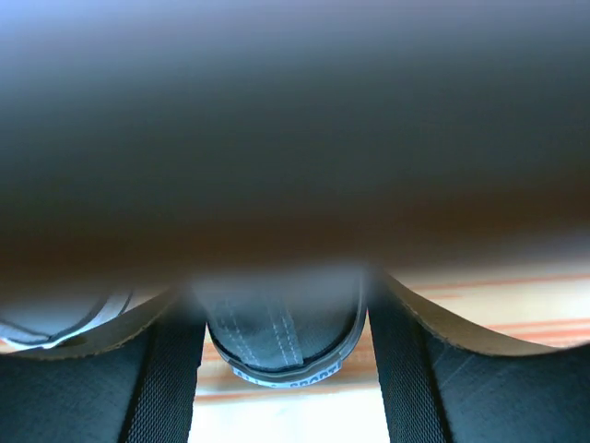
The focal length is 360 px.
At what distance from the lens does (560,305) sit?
0.540 feet

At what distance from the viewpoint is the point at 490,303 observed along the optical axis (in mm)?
168

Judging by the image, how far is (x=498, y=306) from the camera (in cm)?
16.7

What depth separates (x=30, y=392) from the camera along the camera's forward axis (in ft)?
0.103

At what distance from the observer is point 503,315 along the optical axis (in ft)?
0.540
